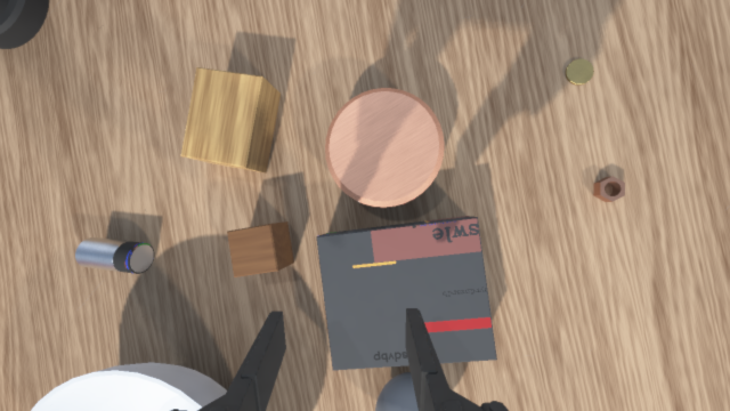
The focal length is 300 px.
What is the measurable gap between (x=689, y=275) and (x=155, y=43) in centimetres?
46.9

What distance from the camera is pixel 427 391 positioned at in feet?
0.383

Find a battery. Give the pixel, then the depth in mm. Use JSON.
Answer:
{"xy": [115, 255], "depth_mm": 246}

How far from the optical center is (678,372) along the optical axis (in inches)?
8.60

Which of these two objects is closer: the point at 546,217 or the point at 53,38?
the point at 546,217

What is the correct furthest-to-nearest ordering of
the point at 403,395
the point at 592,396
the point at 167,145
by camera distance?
1. the point at 167,145
2. the point at 592,396
3. the point at 403,395

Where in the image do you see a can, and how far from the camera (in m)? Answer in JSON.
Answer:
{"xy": [384, 147], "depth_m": 0.211}

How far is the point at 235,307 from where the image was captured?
26.0 cm

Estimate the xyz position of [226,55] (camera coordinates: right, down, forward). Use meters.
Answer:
(-0.121, -0.131, 0.264)

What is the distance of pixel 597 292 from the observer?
0.740 ft

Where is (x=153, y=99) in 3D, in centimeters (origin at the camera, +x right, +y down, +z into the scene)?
(-19.0, -9.5, 27.2)

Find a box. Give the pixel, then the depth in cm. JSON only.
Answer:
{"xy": [402, 280], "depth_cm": 20.9}

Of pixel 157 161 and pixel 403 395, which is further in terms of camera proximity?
pixel 157 161

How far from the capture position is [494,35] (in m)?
0.236

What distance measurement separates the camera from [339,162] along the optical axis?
21.5 cm

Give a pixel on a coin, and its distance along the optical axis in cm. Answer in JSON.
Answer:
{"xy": [580, 72], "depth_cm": 22.7}

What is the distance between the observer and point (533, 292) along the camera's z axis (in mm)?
231

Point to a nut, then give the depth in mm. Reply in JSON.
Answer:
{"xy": [616, 188], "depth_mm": 221}

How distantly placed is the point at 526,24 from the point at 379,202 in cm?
18.1

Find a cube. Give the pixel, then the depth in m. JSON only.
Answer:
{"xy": [260, 249], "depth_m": 0.221}

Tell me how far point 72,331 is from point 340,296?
0.267 metres

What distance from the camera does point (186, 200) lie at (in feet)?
0.876

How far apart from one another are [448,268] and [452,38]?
180mm
